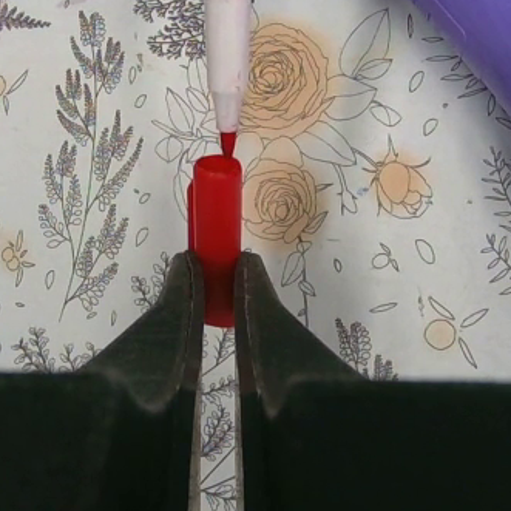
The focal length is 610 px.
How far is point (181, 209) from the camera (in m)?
0.207
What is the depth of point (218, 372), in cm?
19.7
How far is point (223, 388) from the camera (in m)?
0.196
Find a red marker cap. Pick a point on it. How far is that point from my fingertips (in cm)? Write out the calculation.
Where the fingertips would meet: pixel (223, 268), depth ≈ 14.9 cm
Red marker cap: pixel (216, 190), depth ≈ 13.1 cm
Ahead = object depth - fingertip depth = 13.1 - 14.9 = -1.8 cm
Right of the fingertips ≈ -0.1 cm
Down from the fingertips ≈ -1.9 cm
Straight-line distance = √(ahead² + right² + down²) = √((-1.8)² + (-0.1)² + (-1.9)²) = 2.6 cm
